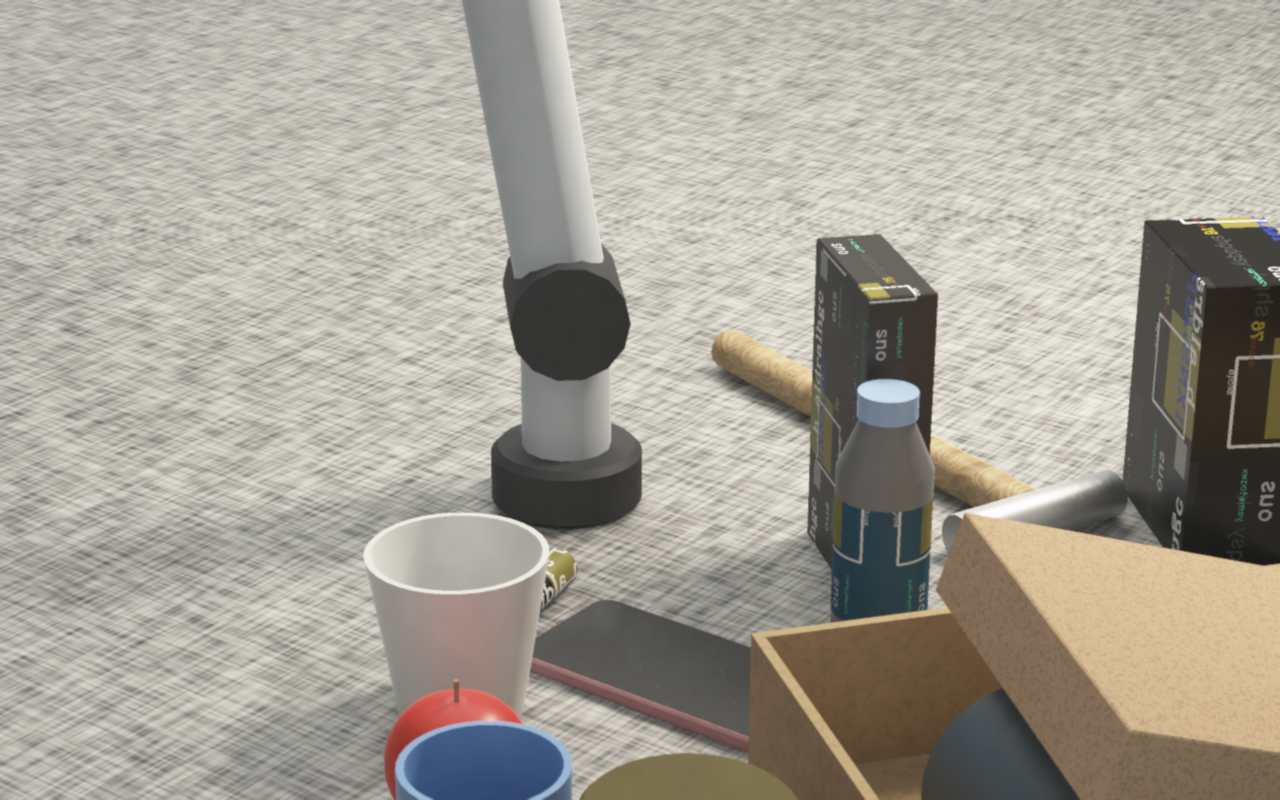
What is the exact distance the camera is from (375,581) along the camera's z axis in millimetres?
1163

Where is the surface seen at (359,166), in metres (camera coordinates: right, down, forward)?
(-0.223, -0.186, 2.012)

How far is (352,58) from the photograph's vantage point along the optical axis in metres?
2.317

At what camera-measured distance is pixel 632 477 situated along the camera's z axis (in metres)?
1.403

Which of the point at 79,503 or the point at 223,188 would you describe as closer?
the point at 79,503

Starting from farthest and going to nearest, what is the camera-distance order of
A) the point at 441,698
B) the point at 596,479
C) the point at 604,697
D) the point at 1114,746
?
1. the point at 596,479
2. the point at 604,697
3. the point at 441,698
4. the point at 1114,746

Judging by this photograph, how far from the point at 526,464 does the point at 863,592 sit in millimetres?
231

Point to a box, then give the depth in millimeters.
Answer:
(1207,388), 1308 millimeters

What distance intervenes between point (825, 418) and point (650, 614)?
0.476 feet

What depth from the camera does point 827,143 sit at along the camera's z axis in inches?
81.66

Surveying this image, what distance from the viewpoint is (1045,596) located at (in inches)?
40.04

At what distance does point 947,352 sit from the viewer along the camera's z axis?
1643 millimetres

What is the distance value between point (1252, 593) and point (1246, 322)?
9.62 inches

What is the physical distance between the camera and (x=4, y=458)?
58.33 inches

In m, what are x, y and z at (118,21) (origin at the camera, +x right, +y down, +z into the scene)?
(-0.503, -0.365, 2.441)

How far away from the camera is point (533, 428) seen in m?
1.395

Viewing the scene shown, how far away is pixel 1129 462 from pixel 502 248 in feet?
1.863

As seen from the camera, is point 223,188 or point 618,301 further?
point 223,188

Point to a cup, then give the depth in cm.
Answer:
(458,622), 115.1 cm
